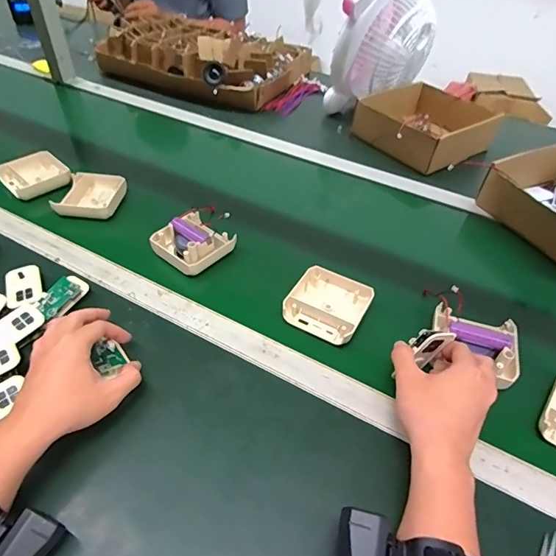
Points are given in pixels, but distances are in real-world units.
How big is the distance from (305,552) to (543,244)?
55.3 cm

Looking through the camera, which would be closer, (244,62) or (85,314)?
(85,314)

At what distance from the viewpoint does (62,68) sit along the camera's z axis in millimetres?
1012

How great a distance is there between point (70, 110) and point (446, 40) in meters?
1.82

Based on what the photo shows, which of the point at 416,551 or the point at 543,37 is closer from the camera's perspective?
the point at 416,551

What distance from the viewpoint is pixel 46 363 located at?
14.87 inches

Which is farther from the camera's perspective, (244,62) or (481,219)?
(244,62)

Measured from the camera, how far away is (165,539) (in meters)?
0.34

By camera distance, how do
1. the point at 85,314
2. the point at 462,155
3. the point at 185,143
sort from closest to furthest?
1. the point at 85,314
2. the point at 462,155
3. the point at 185,143

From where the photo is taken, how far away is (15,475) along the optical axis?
0.32 meters

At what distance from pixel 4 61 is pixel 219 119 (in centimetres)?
63.4

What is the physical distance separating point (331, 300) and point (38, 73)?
3.207 feet

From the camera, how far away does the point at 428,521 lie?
31.3 cm

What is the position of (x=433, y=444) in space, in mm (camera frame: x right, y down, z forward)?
(130, 140, 350)

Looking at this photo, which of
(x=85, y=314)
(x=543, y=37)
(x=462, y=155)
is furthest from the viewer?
(x=543, y=37)

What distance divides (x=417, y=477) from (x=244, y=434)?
16.5cm

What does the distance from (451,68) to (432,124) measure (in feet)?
5.05

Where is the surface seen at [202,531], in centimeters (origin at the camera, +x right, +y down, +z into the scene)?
(-6.6, 21.9, 34.9)

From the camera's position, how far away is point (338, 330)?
1.648ft

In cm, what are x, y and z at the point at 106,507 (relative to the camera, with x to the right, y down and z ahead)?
(-15.2, 20.4, 35.6)

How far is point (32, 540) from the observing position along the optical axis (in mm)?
307

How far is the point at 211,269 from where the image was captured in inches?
23.95

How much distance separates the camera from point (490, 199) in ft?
2.29
